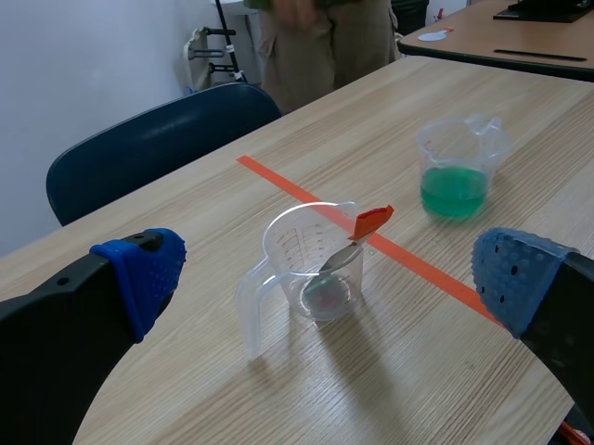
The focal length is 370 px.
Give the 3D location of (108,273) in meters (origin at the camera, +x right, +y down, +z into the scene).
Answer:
(-0.043, 0.010, 0.081)

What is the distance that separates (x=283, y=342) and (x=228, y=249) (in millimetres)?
154

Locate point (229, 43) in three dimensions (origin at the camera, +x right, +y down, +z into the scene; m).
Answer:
(-0.397, -1.056, 2.040)

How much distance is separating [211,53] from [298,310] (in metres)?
2.145

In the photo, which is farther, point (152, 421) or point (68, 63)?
point (68, 63)

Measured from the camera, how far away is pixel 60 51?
3.399 ft

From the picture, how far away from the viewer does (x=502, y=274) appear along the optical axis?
96 mm

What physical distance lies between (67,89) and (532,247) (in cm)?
127.7

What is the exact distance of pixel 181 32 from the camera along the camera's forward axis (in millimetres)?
1933

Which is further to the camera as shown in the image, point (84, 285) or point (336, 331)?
point (336, 331)

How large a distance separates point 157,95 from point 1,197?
99.4 cm

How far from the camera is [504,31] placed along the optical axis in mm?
884

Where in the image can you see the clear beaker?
(310, 248)

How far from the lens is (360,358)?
320mm

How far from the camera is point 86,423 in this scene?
31.5cm

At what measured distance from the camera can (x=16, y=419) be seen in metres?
0.062

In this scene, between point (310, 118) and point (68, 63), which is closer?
point (310, 118)

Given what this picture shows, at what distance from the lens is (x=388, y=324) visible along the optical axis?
13.40 inches
